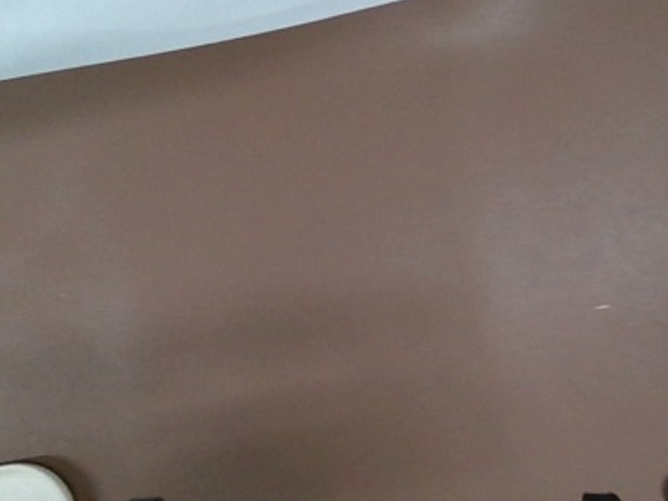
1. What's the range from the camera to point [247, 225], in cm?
roughly 43 cm
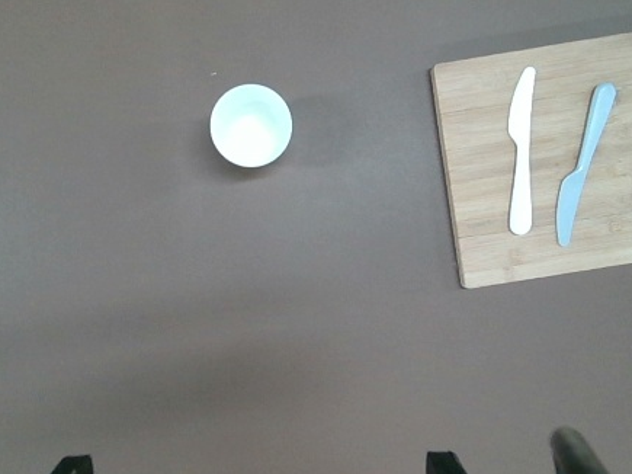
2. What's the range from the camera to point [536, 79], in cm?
roughly 60 cm
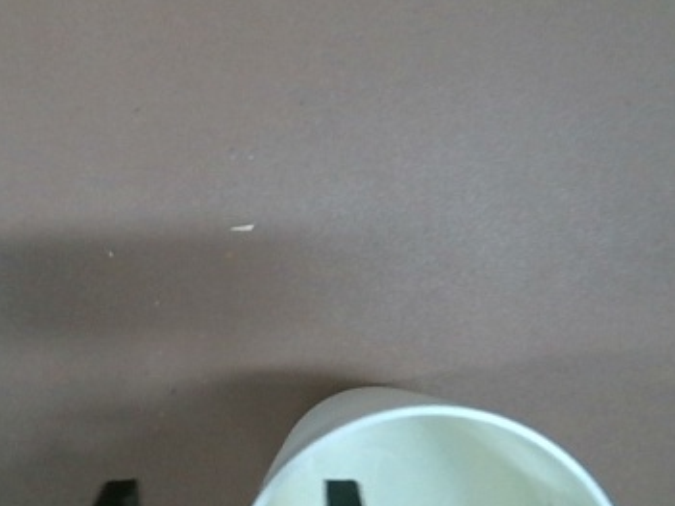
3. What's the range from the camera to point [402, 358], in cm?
roughly 22 cm
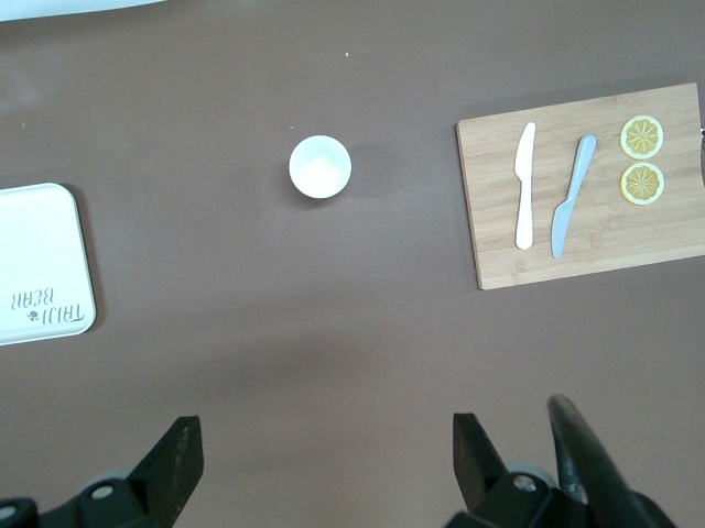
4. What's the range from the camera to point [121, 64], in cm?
roughly 60 cm
